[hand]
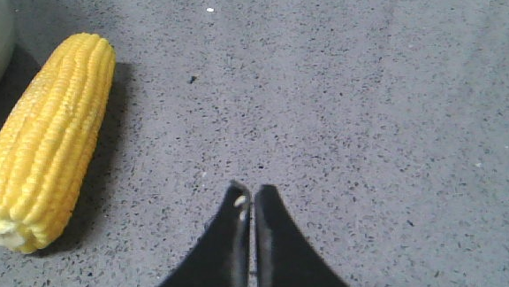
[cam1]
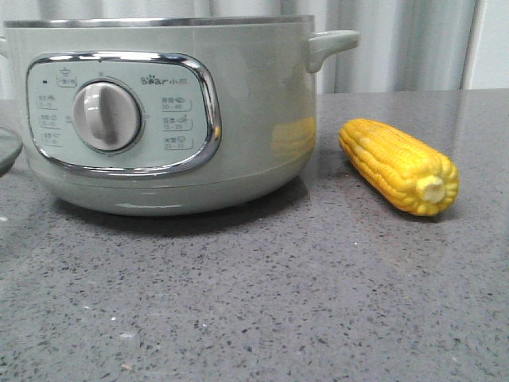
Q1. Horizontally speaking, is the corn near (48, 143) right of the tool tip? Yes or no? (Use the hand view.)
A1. No.

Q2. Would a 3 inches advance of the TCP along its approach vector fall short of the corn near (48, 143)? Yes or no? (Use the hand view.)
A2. Yes.

